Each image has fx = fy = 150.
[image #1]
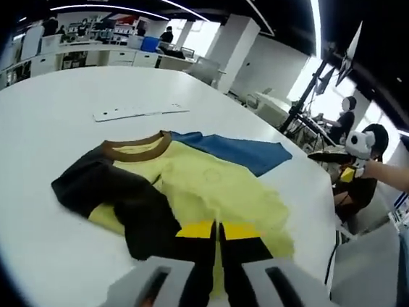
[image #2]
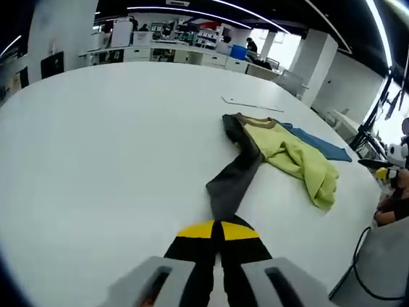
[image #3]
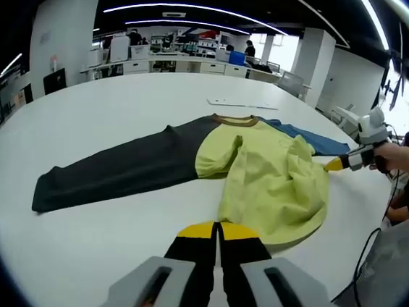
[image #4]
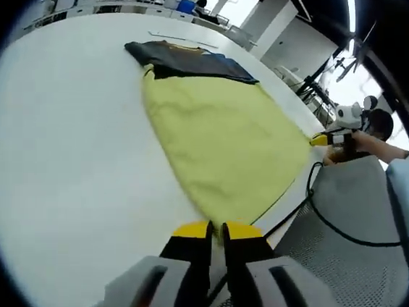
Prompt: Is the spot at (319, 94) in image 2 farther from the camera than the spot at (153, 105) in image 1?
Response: Yes

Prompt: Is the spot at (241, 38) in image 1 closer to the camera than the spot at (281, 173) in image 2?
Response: No

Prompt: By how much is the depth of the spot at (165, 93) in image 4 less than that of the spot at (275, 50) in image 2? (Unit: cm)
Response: 426.7 centimeters

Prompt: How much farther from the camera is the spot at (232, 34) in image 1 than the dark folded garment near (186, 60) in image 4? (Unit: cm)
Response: 291.6 centimeters

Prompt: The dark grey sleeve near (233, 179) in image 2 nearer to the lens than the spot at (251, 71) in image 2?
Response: Yes

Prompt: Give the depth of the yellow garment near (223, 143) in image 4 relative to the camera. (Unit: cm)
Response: 18.7 centimeters

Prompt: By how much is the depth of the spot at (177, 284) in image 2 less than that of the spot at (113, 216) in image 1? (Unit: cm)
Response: 9.4 centimeters

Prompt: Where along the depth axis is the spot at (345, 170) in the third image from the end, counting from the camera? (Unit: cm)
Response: 36.6 centimeters

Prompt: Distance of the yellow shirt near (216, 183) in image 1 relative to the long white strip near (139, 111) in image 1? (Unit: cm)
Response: 25.9 centimeters

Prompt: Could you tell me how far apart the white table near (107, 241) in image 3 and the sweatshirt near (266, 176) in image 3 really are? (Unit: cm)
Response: 25.0 centimeters

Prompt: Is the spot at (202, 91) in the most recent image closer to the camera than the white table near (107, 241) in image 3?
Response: No

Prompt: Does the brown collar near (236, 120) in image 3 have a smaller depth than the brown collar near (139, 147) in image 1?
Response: No

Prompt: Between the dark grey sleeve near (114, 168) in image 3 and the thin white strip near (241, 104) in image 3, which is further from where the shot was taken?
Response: The thin white strip

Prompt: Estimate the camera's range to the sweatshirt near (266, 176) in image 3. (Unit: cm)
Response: 22.8 centimeters

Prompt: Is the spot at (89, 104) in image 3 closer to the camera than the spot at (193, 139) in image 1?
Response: No

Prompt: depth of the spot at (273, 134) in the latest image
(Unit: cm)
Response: 26.1 centimeters

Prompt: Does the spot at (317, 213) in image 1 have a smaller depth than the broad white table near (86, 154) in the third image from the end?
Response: No

